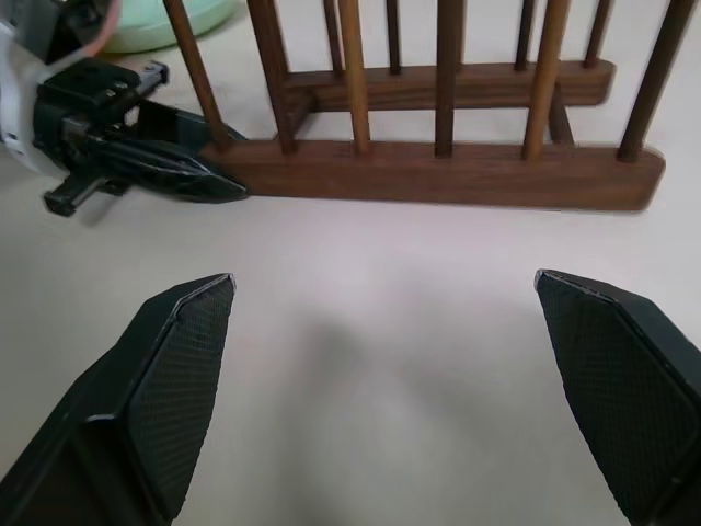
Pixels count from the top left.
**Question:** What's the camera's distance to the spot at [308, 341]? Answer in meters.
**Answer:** 0.156 meters

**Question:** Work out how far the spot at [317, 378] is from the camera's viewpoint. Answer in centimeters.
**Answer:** 14.6 centimeters

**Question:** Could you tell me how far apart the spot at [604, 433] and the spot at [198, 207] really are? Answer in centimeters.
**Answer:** 20.5 centimeters

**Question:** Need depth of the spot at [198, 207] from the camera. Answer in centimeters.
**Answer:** 22.8 centimeters

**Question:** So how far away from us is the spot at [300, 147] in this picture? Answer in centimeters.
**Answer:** 21.2 centimeters

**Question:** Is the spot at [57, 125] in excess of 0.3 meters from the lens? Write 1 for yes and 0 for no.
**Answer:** 0

